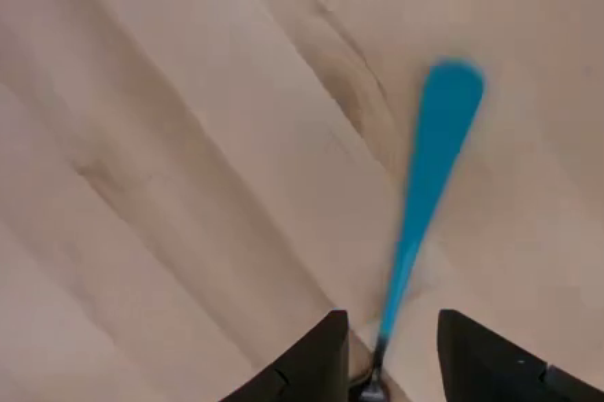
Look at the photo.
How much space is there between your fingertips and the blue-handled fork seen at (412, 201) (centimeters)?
5.5 centimeters in a straight line.
